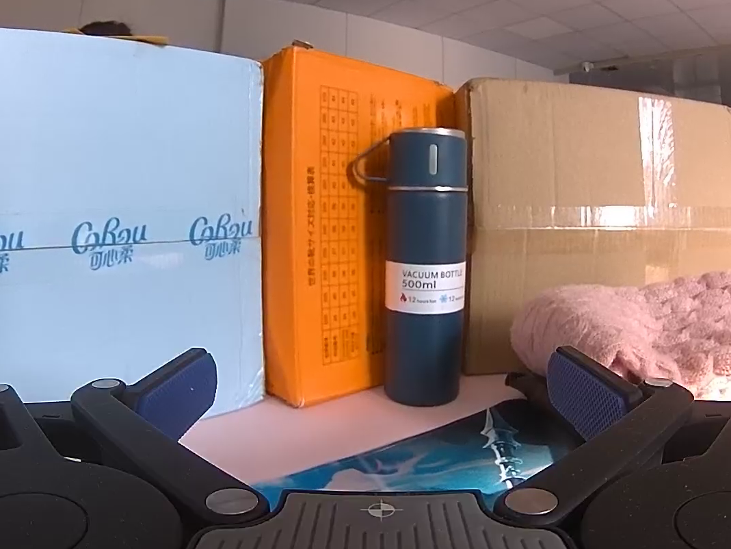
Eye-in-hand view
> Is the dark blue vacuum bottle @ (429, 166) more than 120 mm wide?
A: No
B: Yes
A
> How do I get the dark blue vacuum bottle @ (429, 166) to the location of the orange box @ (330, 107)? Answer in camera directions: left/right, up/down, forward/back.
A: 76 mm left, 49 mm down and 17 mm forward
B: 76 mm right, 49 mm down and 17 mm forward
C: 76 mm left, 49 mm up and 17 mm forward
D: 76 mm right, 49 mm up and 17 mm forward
C
